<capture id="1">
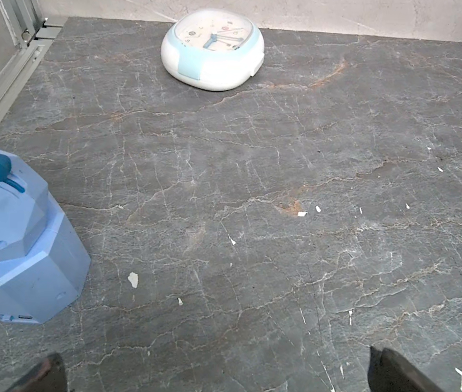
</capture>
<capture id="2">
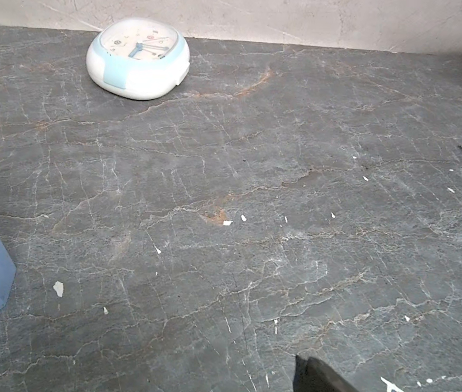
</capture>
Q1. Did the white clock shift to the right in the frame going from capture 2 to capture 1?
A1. Yes.

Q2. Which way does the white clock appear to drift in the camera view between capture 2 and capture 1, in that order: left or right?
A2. Right.

